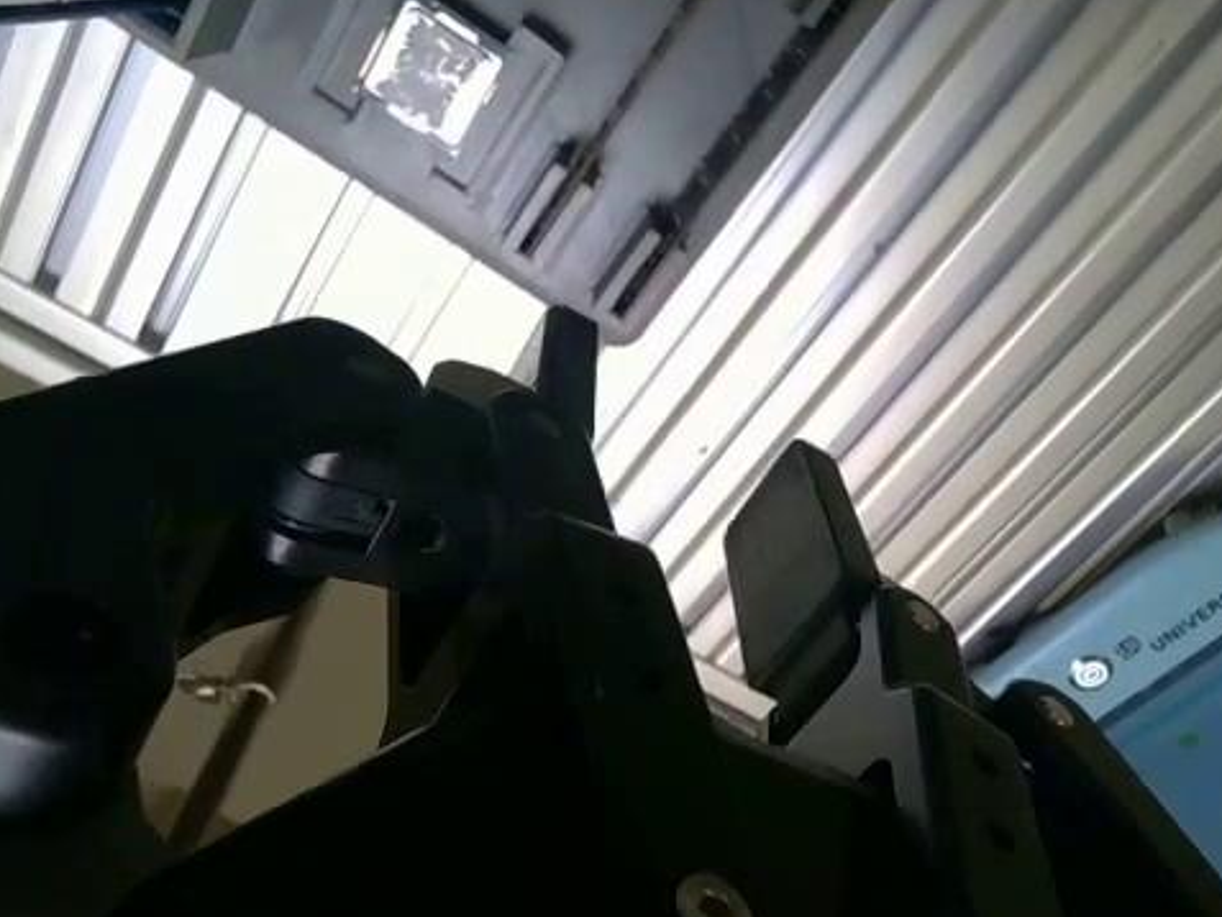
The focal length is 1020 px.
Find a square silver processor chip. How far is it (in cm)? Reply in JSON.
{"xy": [431, 67], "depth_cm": 30.6}
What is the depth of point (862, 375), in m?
0.374
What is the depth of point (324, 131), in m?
0.325
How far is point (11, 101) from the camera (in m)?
0.331
